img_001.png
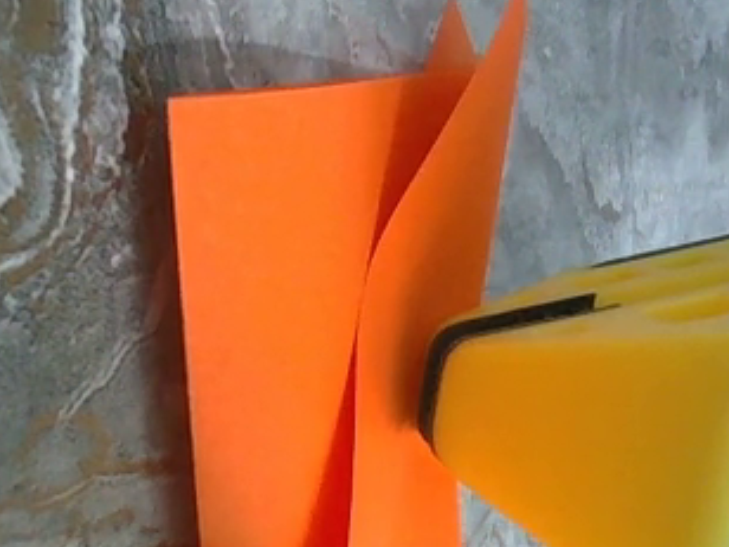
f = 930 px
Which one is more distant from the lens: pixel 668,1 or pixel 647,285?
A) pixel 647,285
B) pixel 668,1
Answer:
B
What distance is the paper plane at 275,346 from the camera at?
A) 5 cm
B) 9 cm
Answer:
B
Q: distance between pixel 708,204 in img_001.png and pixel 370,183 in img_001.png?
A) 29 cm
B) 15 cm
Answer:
A
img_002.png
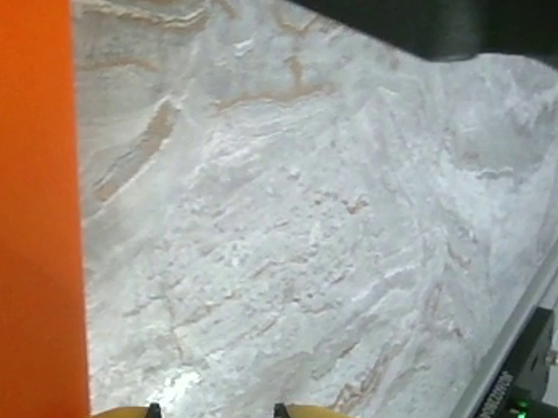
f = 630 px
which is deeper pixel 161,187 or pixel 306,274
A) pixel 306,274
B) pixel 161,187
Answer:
A
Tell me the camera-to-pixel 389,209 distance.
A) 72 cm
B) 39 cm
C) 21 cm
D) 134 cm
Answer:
C
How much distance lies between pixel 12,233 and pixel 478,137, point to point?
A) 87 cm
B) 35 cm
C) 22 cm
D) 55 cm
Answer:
C
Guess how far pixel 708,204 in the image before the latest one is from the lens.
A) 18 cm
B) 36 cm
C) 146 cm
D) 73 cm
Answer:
B
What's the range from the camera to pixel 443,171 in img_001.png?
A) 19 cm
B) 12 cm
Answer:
B
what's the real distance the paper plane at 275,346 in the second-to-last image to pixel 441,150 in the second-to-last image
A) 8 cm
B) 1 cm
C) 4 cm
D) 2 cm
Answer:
C
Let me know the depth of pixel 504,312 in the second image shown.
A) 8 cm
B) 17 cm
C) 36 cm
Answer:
C
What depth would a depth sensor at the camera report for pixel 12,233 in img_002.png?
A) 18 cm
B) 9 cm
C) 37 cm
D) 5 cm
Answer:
B
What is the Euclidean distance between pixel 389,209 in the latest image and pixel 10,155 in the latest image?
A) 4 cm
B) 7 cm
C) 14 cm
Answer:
C
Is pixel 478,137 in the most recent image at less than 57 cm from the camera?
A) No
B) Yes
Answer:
B
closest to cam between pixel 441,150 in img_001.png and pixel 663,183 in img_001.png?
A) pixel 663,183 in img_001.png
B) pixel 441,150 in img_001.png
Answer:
B
